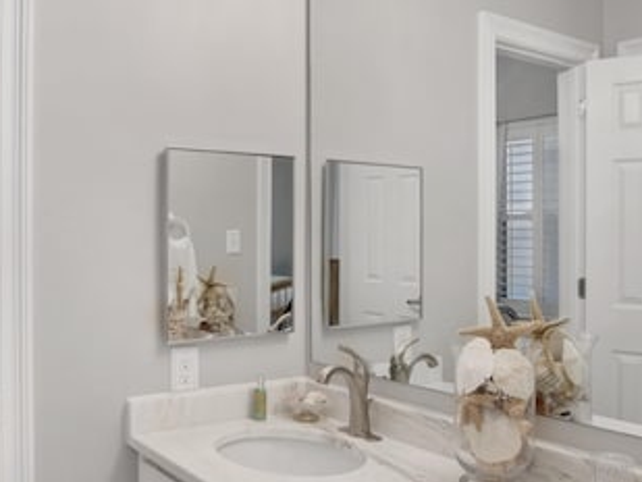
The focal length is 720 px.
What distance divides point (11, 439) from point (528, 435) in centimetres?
117

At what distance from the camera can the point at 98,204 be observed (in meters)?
1.81

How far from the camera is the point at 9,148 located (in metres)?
1.68

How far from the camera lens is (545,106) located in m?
1.58

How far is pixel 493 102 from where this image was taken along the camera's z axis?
5.57ft

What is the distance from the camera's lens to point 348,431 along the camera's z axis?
193cm

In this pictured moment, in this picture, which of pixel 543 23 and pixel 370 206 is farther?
pixel 370 206

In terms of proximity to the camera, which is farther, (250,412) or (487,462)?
(250,412)

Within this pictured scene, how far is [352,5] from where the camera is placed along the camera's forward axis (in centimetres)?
208

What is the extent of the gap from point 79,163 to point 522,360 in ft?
3.73

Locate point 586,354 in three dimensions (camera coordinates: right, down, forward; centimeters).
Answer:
(53, 23, 150)

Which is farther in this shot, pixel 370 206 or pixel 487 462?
pixel 370 206

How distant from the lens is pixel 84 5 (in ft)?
5.86

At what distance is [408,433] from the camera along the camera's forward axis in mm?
1840

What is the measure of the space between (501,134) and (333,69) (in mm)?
643

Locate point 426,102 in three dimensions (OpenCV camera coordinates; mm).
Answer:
(268, -354, 1882)

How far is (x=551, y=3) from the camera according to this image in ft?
5.17

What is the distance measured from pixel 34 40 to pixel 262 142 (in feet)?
2.25

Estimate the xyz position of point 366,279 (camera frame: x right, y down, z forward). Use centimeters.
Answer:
(13, 11, 207)

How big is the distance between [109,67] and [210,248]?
548mm

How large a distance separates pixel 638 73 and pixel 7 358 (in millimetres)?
1495
